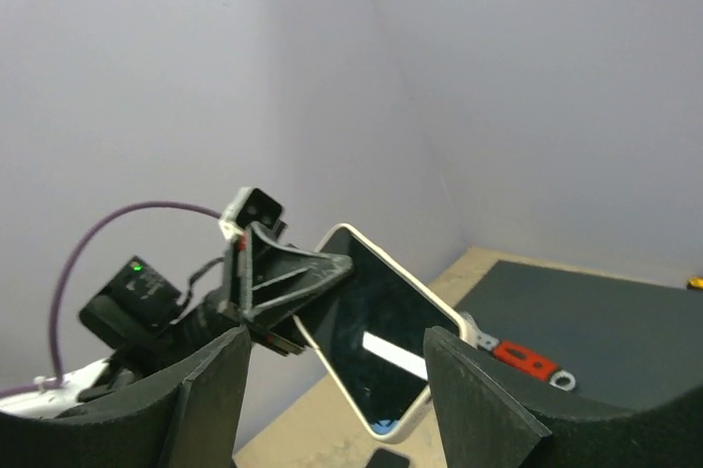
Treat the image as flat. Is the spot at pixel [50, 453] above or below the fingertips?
below

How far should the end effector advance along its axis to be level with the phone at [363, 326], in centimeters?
5.5 cm

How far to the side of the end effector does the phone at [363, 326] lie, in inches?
right by 0.5 in

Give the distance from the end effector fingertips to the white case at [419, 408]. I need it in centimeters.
9.1 cm

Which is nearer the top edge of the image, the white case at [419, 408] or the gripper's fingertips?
the gripper's fingertips

